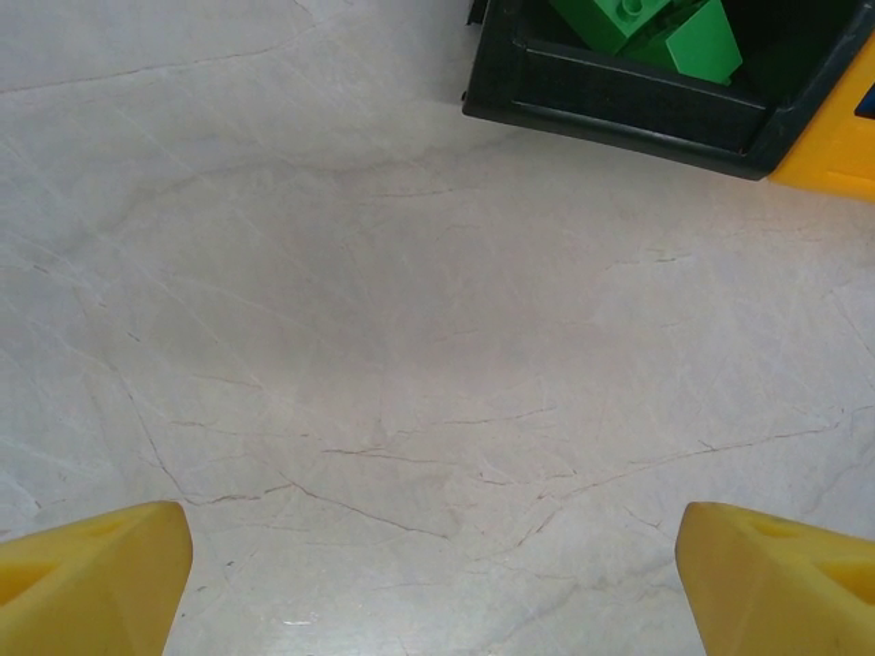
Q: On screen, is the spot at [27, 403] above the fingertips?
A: Yes.
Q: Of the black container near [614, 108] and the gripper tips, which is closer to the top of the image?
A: The black container near [614, 108].
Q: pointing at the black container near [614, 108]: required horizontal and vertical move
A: 6.4 cm right and 6.0 cm up.
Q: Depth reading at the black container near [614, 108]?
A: Around 18.6 cm.
